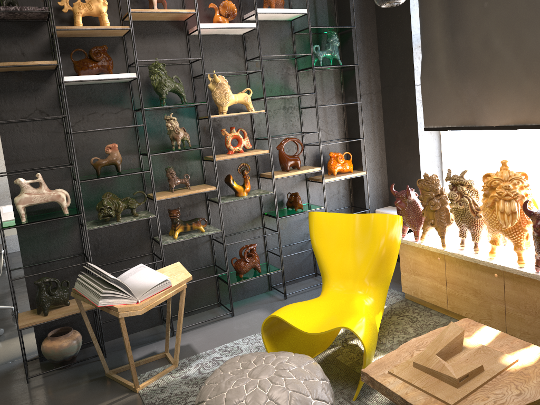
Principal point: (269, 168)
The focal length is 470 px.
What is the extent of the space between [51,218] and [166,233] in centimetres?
92

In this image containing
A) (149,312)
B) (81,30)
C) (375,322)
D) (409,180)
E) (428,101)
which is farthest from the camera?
(409,180)

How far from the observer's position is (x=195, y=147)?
3545 mm

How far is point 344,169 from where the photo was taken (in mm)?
4298

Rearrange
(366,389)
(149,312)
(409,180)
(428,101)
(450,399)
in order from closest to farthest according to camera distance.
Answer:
(450,399)
(366,389)
(149,312)
(428,101)
(409,180)

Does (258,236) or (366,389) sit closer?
(366,389)

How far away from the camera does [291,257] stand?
4325mm

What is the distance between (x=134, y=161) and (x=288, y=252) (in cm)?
164

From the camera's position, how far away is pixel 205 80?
3.54 metres

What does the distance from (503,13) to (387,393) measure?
2.65 m

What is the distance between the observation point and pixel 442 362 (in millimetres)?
2175

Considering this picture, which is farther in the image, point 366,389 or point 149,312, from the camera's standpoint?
point 149,312

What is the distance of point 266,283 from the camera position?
4.21 meters

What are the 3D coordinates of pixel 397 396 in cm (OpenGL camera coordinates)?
(57, -102, -209)

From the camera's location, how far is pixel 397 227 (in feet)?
9.88

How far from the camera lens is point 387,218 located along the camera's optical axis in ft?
9.78

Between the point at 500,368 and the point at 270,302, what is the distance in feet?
6.92

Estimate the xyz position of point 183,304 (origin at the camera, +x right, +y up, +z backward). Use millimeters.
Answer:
(-568, -886, -3054)

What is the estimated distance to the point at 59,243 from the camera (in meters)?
3.37

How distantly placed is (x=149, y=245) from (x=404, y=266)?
2018mm

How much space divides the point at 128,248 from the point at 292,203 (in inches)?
55.8

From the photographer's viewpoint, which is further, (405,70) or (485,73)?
(405,70)

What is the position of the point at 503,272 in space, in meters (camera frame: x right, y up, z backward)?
(1.46, -0.65, -2.91)
